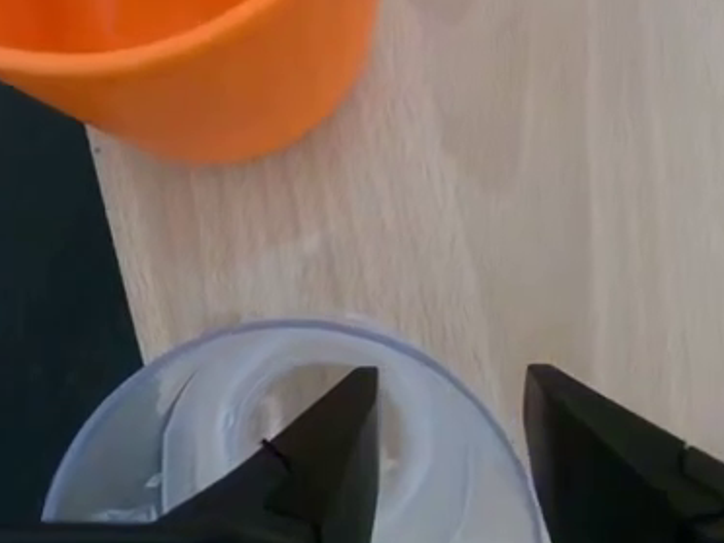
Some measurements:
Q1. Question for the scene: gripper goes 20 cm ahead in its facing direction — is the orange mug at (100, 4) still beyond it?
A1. no

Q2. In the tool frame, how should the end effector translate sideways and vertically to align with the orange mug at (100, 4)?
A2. 3.4 in to the left, then 2.6 in up

